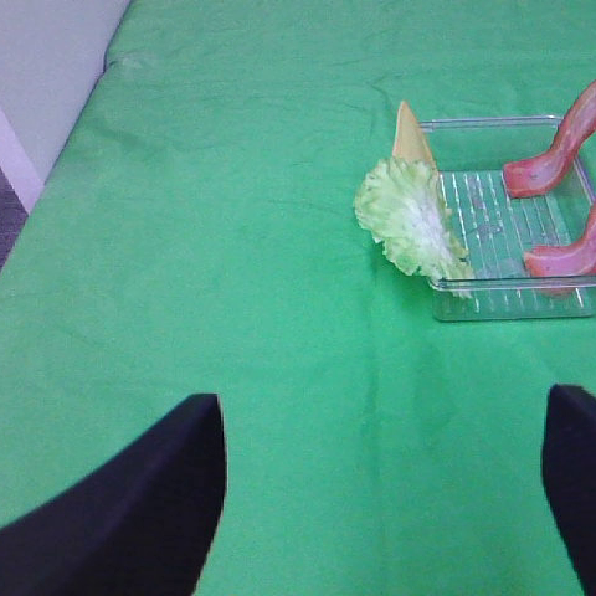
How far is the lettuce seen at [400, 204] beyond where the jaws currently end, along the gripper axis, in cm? 32.7
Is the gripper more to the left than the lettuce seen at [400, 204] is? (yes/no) yes
